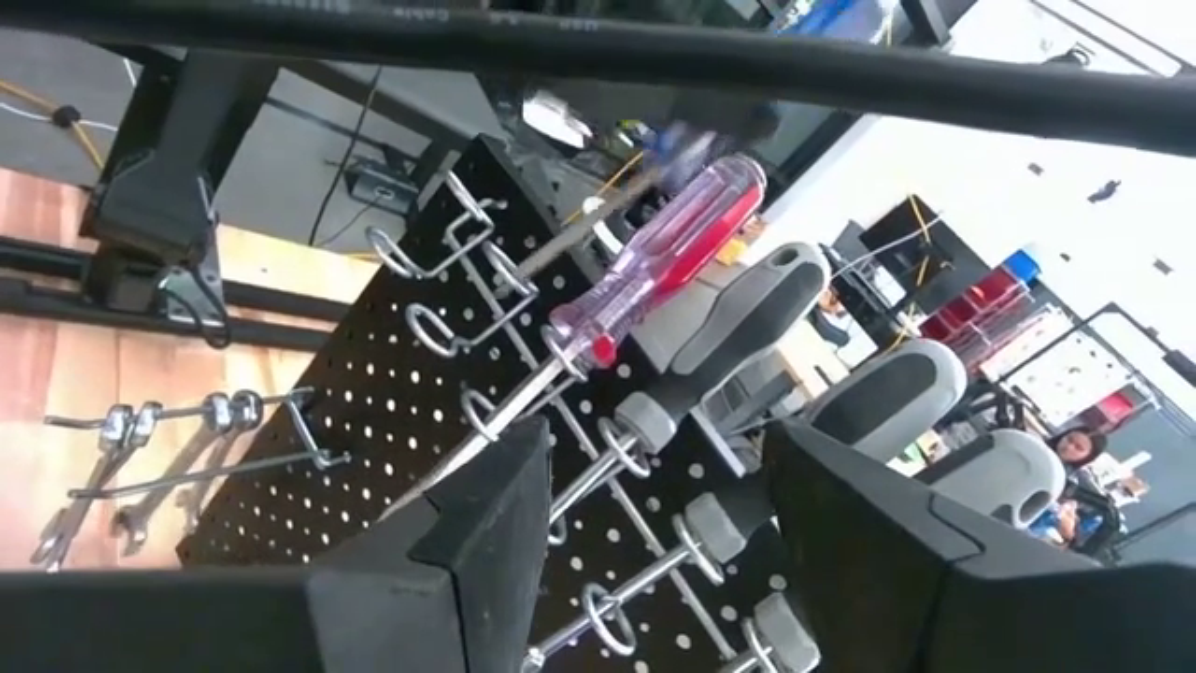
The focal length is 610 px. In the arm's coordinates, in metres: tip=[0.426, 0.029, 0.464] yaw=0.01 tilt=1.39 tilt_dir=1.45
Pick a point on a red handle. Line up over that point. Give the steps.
Red handle: at (671, 243)
Spot straight below the gripper: below the image
Error right in the image ≈ 0.024 m
Error up in the image ≈ 0.136 m
Image right, in the arm's axes = (cos(yaw), sin(yaw)) = (cos(0.01), sin(0.01)) = (1.000, 0.010)
Image up, in the arm's axes = (-sin(yaw), cos(yaw)) = (-0.010, 1.000)
Move = error right × image right + error up × image up = 0.024 × (1.000, 0.010) + 0.136 × (-0.010, 1.000) = (0.023, 0.136) m
Goal = tip + move = (0.426, 0.029) + (0.023, 0.136) = (0.449, 0.165) m
Length of the move = √(0.023² + 0.136²) = 0.138 m
Lined up before moving (within 0.02 m)? 0.138 ≥ 0.02, so no
